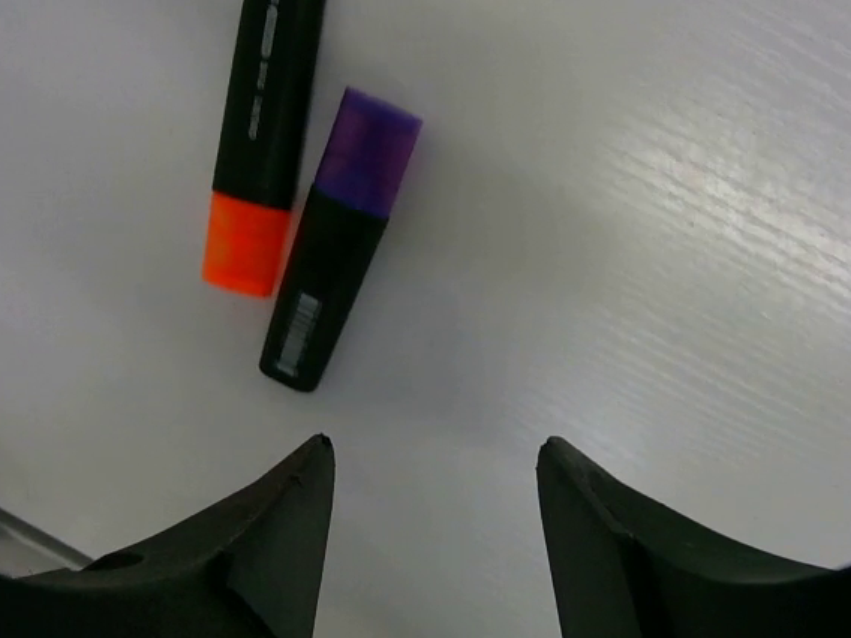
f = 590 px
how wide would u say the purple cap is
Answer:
2.5 centimetres
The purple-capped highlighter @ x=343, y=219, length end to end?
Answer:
10.3 centimetres
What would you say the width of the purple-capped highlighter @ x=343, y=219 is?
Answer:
2.6 centimetres
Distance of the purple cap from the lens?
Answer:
18.0 centimetres
